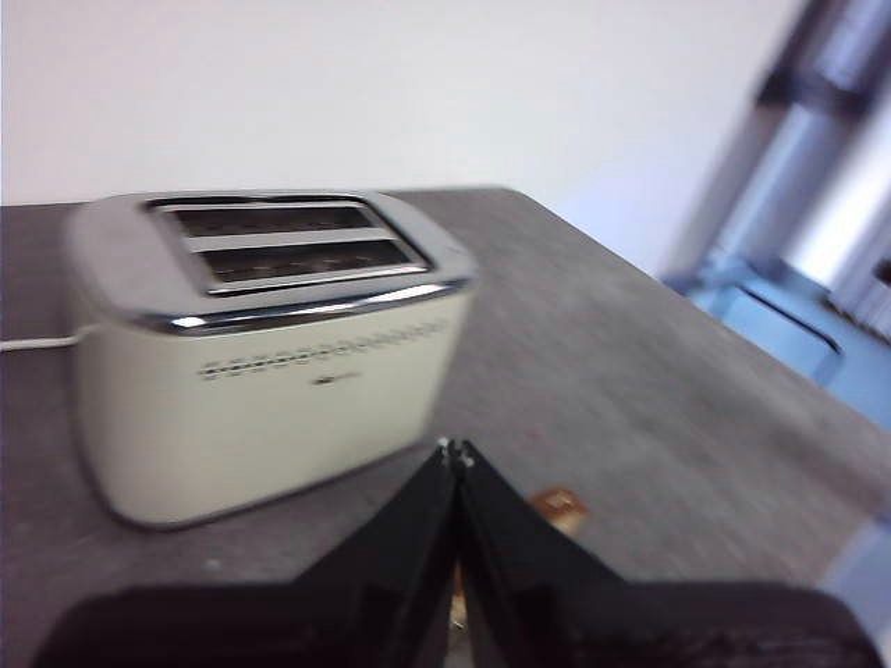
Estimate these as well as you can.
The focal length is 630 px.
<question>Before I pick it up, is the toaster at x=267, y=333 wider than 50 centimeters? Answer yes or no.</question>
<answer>no</answer>
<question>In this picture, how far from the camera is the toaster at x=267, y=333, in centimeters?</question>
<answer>35.2</answer>
